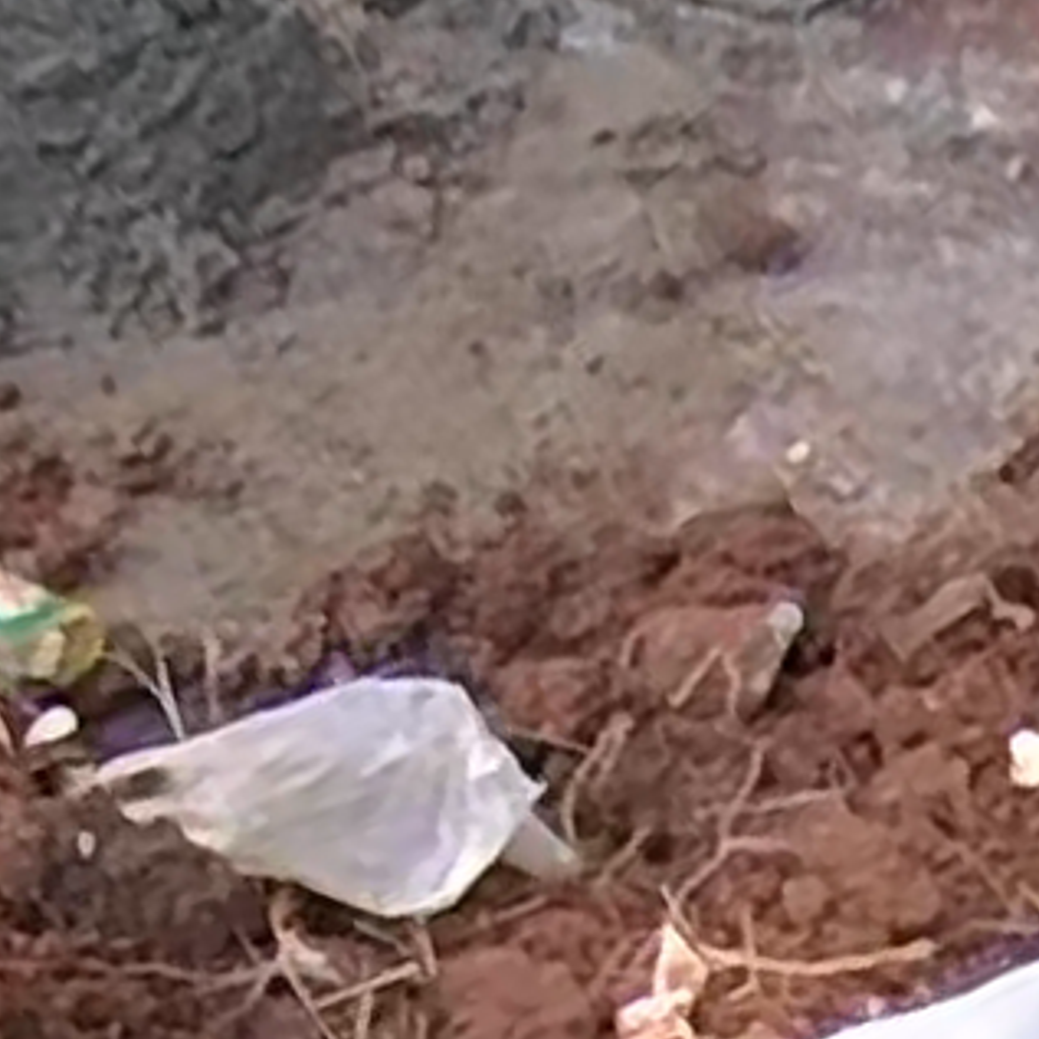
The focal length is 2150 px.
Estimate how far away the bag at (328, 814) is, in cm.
108.7
